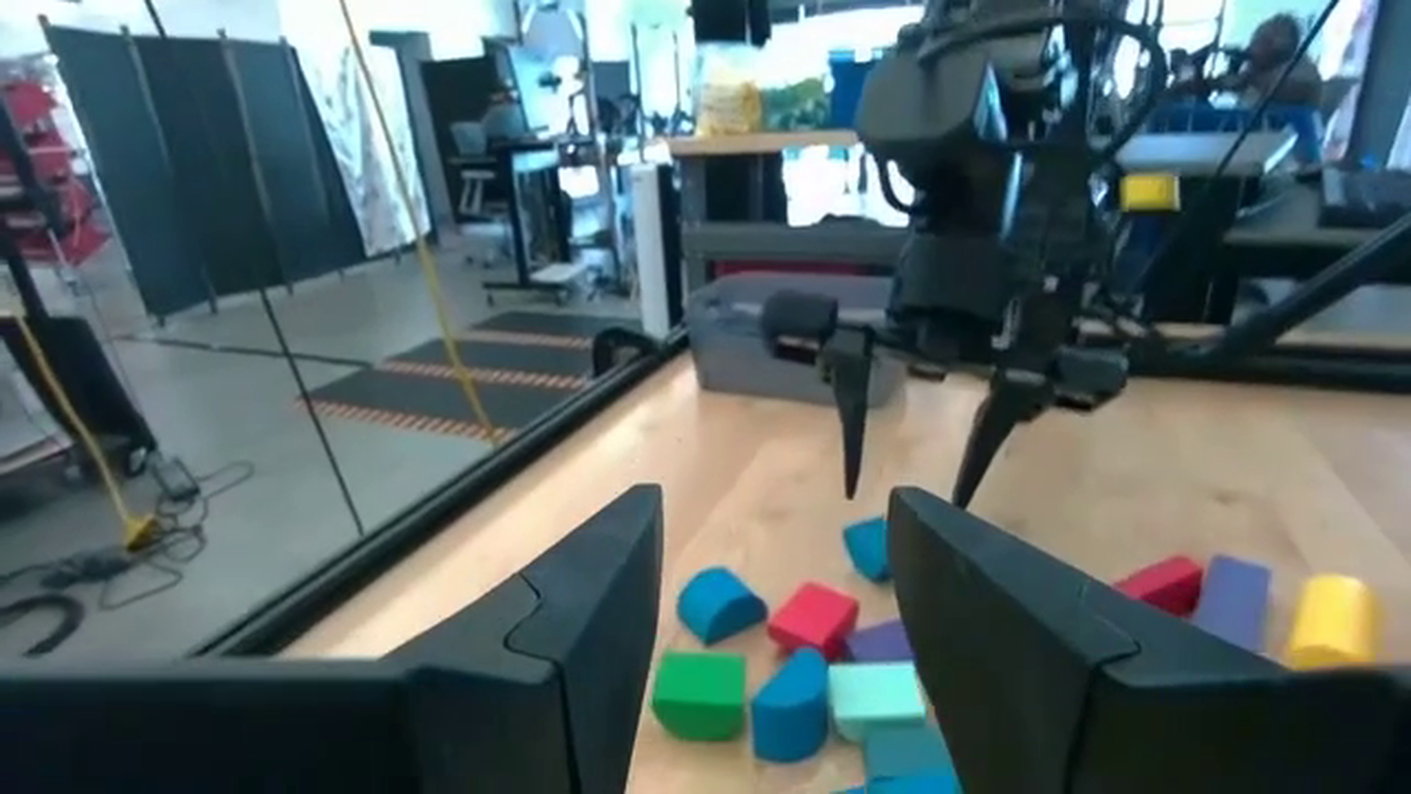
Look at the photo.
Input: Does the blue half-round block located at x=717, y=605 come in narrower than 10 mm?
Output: no
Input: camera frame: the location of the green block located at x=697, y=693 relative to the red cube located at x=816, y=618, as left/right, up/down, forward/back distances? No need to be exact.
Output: left: 55 mm, then down: 19 mm, then back: 38 mm
